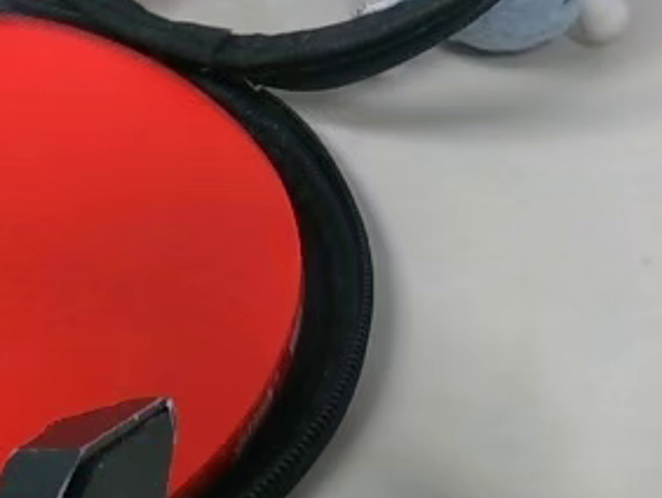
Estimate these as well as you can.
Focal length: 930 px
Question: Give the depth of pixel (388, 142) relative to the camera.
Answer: I'd say 22.9 cm.

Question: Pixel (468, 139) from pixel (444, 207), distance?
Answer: About 2.2 cm apart.

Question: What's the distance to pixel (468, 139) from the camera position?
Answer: Its depth is about 22.8 cm.

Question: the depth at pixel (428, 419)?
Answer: The camera is 18.0 cm from pixel (428, 419).

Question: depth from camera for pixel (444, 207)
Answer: Looks like 21.5 cm.

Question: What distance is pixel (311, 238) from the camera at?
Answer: Around 19.8 cm.

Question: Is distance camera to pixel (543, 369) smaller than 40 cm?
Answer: yes

